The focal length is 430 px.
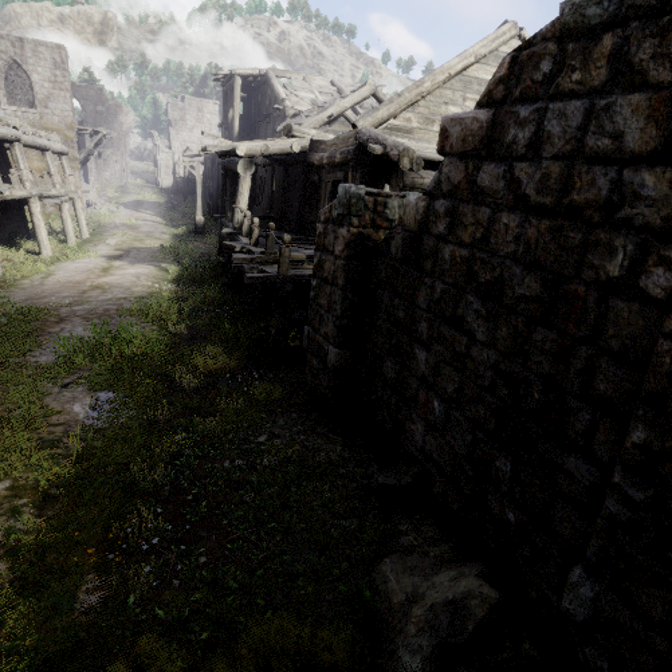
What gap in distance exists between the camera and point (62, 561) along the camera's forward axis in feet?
13.1

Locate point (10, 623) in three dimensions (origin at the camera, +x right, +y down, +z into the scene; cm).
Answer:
(-243, 215, 327)

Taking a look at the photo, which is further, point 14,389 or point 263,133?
point 263,133

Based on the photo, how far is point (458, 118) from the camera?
421 cm

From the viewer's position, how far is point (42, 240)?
63.5ft

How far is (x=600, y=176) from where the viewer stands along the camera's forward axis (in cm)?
294

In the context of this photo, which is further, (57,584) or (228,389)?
(228,389)

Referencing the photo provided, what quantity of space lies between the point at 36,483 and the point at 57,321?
6735 mm

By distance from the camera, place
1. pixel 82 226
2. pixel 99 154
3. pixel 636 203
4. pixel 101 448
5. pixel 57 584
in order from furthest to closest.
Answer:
pixel 99 154 > pixel 82 226 > pixel 101 448 > pixel 57 584 > pixel 636 203

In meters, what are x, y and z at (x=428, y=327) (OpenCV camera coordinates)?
(1.07, -0.09, 4.88)

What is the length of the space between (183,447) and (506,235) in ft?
16.0

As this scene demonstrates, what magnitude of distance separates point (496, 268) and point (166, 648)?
13.5ft

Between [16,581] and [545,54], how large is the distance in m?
6.14

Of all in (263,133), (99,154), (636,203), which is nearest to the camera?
(636,203)

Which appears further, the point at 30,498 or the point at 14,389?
the point at 14,389

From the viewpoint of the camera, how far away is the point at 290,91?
2708 centimetres

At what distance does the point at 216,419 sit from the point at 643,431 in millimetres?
5461

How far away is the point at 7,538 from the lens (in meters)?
4.14

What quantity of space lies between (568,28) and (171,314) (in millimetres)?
9989

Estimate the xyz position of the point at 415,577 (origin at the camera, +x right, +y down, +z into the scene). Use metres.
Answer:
(0.75, 2.27, 3.99)

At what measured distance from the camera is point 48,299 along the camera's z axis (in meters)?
12.1

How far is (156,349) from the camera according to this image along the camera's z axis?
870 centimetres

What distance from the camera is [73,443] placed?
5.68m
